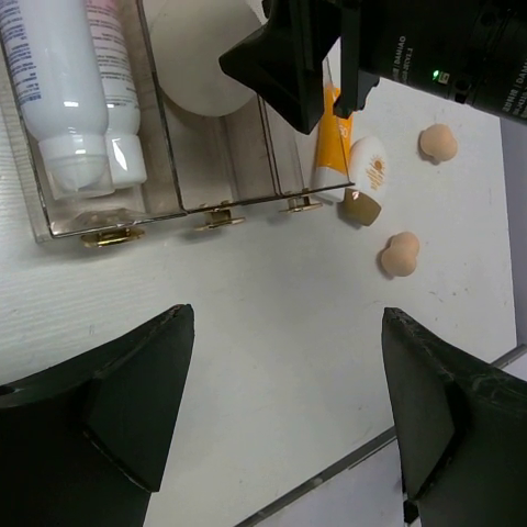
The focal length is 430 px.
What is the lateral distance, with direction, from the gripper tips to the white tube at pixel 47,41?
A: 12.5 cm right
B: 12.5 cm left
B

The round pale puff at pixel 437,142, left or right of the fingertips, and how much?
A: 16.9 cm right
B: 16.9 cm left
A

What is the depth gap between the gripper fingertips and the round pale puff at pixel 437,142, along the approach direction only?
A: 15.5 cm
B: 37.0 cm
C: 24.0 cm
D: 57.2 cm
B

